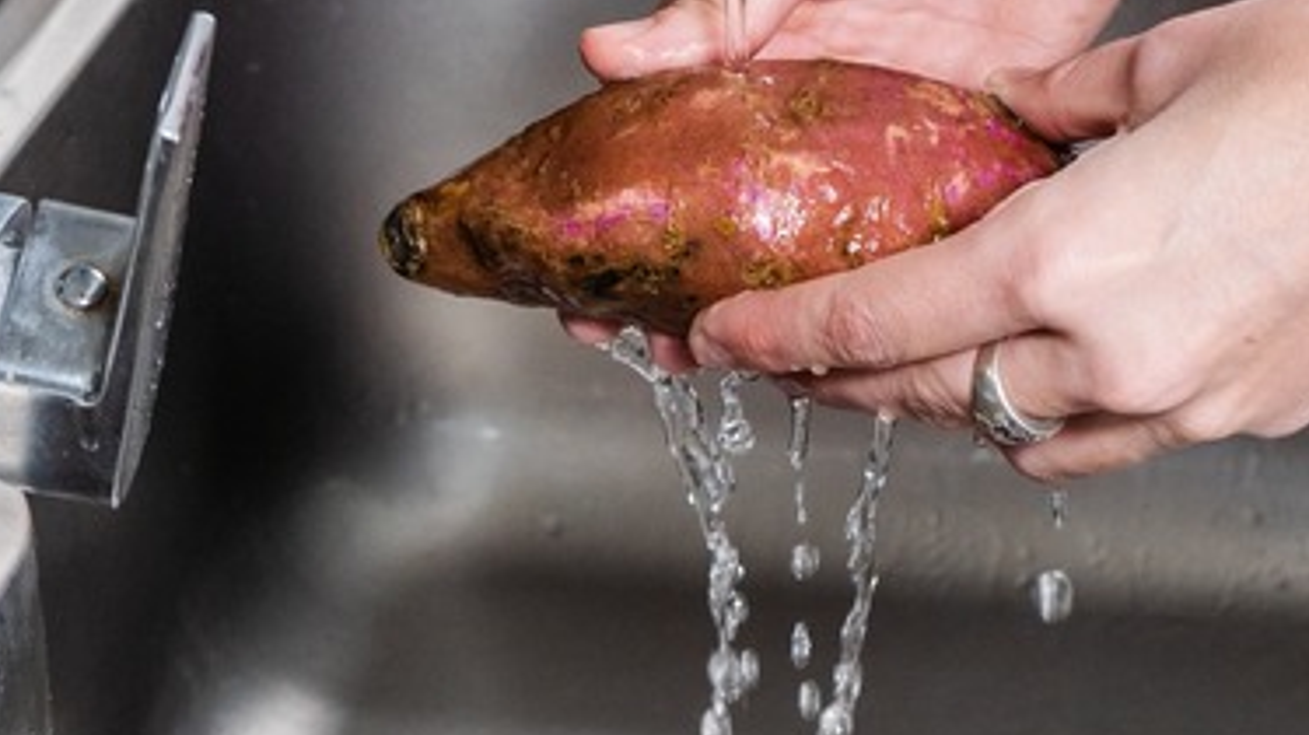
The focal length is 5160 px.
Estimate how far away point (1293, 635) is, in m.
1.340
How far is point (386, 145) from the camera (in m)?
1.371
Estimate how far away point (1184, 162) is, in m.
1.028
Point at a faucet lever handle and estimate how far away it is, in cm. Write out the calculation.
Position in the image: (92, 316)
Edges: (29, 488), (208, 15)
Span in pixels = sqrt((208 - 29)^2 + (488 - 15)^2) = 506 px
True span: about 9.8 cm
Depth = focal length * true span / span in pixels = 5160 * 9.8 / 506 = 99.9 cm
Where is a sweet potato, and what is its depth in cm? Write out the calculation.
Position in the image: (712, 187)
Edges: (390, 243), (1048, 145)
Span in pixels = sqrt((1048 - 390)^2 + (243 - 145)^2) = 665 px
True span: about 14.1 cm
Depth = focal length * true span / span in pixels = 5160 * 14.1 / 665 = 109.4 cm
